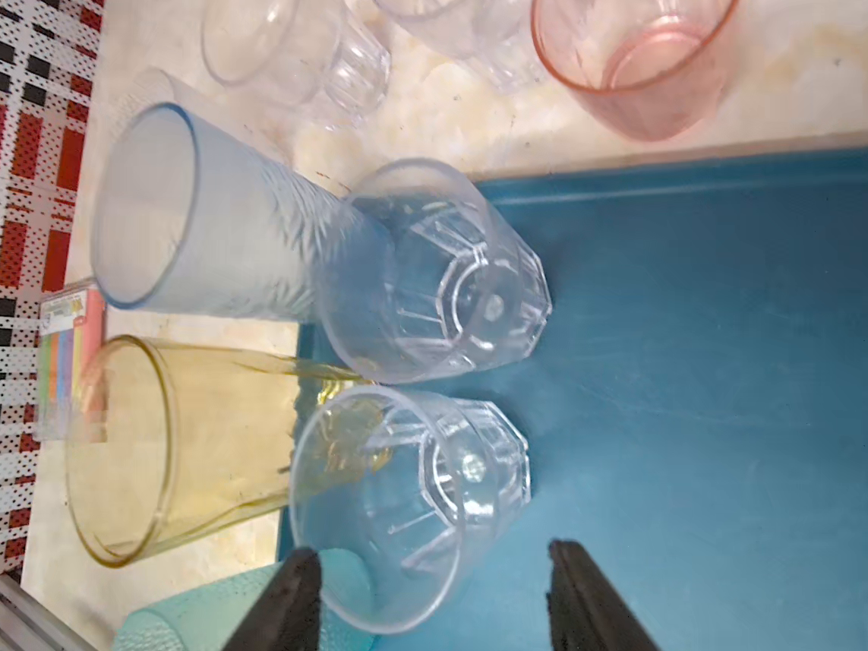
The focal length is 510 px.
how far is the tray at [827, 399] in front of gripper along the direction its pointing
Measure in cm.
Answer: 10.2cm
how much to nudge the hand left or right for the tray
Measure in cm.
Answer: 15.5cm right
